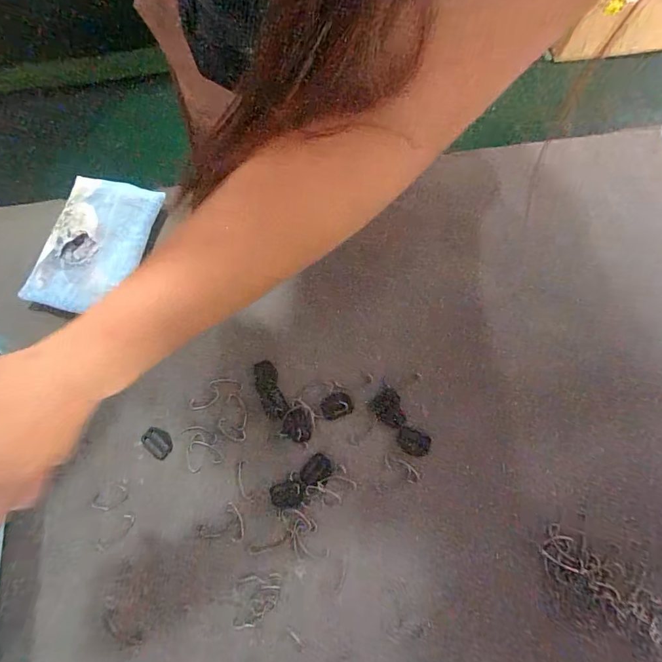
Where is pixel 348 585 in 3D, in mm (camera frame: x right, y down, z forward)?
(14, 233, 414)

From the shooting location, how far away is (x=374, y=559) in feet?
1.38

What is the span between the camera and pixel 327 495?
43.1 centimetres

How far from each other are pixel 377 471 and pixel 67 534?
1.019 ft

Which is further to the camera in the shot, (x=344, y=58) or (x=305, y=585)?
(x=305, y=585)

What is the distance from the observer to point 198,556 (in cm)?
41.8

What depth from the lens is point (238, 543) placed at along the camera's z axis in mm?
419

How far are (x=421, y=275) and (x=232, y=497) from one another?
1.006 ft

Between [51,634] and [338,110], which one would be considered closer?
[338,110]

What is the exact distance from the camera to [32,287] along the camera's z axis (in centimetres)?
44.8

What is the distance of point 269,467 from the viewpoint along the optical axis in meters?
0.44

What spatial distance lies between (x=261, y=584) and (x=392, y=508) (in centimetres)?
14.1

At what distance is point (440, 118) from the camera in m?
0.19

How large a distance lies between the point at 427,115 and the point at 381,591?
40.4 centimetres

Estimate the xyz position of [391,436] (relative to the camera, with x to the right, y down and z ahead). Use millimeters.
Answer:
(60, 105, 451)

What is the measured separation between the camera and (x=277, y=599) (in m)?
0.41

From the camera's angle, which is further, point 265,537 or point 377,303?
point 377,303

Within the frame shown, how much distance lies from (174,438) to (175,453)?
0.01 m

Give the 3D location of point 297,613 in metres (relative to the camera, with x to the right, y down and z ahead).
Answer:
(-0.032, 0.255, 0.406)

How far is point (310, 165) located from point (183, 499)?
0.37 m

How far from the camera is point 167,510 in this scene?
427 millimetres
